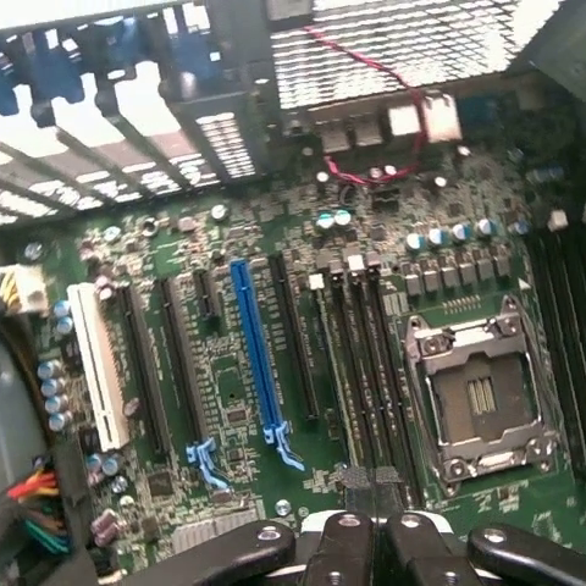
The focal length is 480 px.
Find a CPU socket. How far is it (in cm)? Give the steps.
Pixel: (481, 398)
Opposite edges: (463, 323), (497, 471)
Size in the image = √((497 − 463)² + (471 − 323)²) = 152 px
True size ≈ 8.5 cm
Depth = focal length × true size ÷ size in the image = 480 × 8.5 ÷ 152 = 26.8 cm
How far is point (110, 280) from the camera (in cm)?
25.7
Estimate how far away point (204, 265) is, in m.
0.264
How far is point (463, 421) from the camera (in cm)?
26.9
